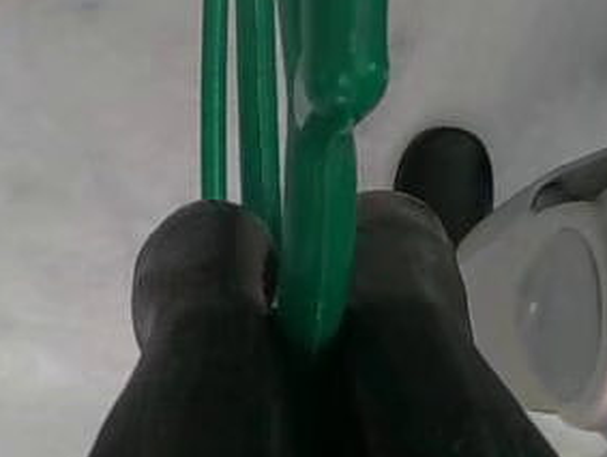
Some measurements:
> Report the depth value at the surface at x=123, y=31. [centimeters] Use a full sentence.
The depth of the surface at x=123, y=31 is 62.1 centimeters.
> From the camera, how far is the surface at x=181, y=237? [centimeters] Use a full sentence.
In this image, the depth of the surface at x=181, y=237 is roughly 8.3 centimeters.
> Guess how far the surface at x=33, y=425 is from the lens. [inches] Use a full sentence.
From the viewpoint of this photo, the surface at x=33, y=425 is 26.3 inches away.
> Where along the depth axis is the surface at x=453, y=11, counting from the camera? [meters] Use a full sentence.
The surface at x=453, y=11 sits 0.606 meters from the camera.
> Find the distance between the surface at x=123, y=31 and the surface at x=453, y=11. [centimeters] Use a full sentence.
Taking depth into account, the surface at x=123, y=31 and the surface at x=453, y=11 are 23.6 centimeters apart.
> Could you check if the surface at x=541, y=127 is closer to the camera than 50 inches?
yes
